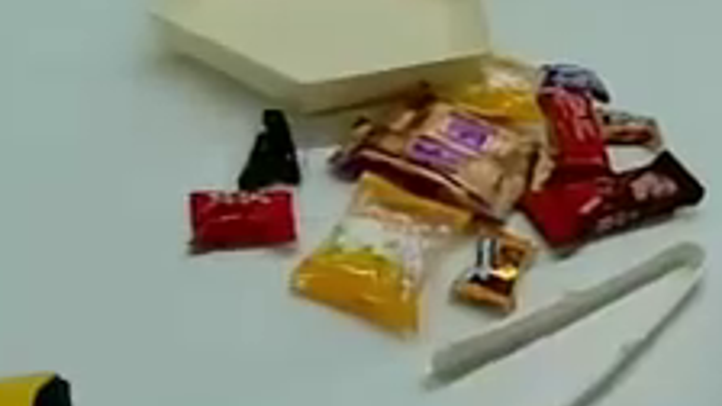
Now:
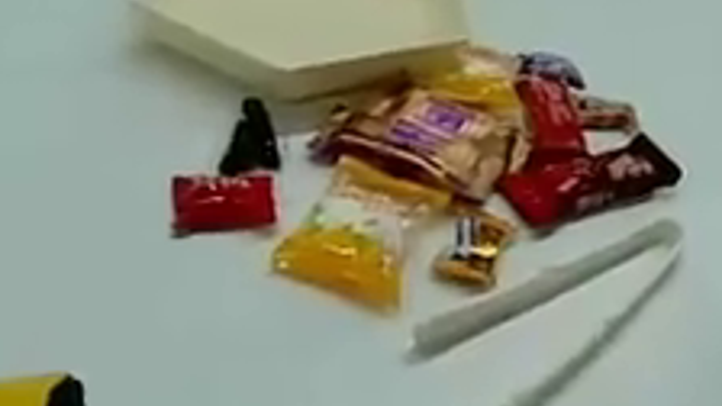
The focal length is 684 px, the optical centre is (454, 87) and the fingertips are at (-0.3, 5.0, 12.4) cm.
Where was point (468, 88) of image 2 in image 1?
[491, 101]
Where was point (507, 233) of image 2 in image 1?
[528, 254]
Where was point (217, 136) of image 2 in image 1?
[236, 150]
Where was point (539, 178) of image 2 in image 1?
[562, 197]
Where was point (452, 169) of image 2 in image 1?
[474, 187]
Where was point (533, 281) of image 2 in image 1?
[554, 306]
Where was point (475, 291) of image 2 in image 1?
[495, 315]
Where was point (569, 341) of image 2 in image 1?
[588, 367]
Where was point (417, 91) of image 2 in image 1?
[439, 105]
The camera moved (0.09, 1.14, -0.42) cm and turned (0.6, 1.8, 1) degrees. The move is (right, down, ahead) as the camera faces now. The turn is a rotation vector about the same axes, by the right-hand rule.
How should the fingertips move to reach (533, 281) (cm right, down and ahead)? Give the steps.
In image 1: (554, 306)
Lens distortion: too large to triangulate
Depth by eye ≈ 26.7 cm
Right of the camera ≈ 3.2 cm
Down from the camera ≈ 7.8 cm
Offset = (right, down, depth) - fingertips = (3.2, 7.8, 26.7) - (-0.3, 5.0, 12.4) = (3.5, 2.8, 14.3) cm
Would the fingertips close on that exact spot? no
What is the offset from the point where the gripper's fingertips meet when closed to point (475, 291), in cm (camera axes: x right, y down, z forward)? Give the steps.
In image 1: (495, 315)
Lens distortion: too large to triangulate
Depth by eye ≈ 27.0 cm
Right of the camera ≈ 0.8 cm
Down from the camera ≈ 8.3 cm
Offset = (right, down, depth) - fingertips = (0.8, 8.3, 27.0) - (-0.3, 5.0, 12.4) = (1.1, 3.3, 14.6) cm
Would the fingertips close on that exact spot? no
